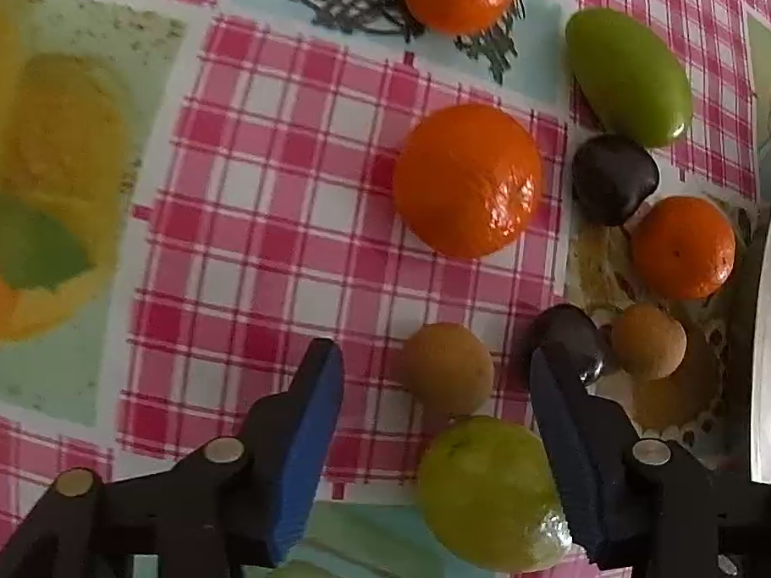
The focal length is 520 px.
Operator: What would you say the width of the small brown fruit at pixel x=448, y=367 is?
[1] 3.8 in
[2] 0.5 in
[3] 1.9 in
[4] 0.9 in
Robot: 4
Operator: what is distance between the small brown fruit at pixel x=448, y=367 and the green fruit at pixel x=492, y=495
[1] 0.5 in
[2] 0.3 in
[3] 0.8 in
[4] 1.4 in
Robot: 4
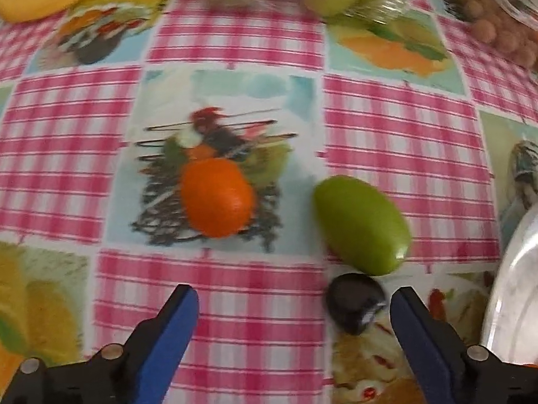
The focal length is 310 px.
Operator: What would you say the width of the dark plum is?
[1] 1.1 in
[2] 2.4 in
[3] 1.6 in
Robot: 1
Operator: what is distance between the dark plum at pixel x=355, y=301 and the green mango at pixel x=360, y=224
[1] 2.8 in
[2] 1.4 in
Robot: 2
